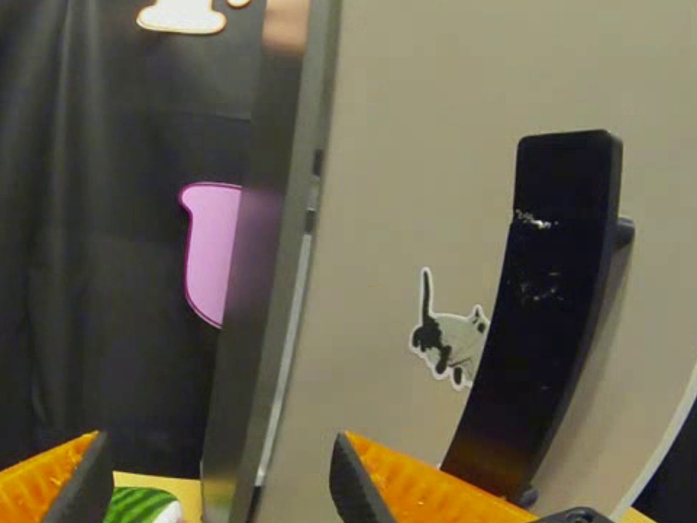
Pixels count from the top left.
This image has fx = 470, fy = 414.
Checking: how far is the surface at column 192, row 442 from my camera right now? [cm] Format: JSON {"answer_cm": 89}
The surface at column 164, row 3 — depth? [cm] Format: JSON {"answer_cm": 72}
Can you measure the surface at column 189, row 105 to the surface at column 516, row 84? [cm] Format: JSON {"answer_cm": 75}
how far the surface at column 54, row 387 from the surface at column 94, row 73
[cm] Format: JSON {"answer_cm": 72}
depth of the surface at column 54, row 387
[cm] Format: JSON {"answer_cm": 76}
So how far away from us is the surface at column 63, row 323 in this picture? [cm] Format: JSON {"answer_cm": 75}
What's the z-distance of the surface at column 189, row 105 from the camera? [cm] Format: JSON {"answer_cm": 76}
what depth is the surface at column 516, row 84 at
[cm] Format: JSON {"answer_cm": 15}
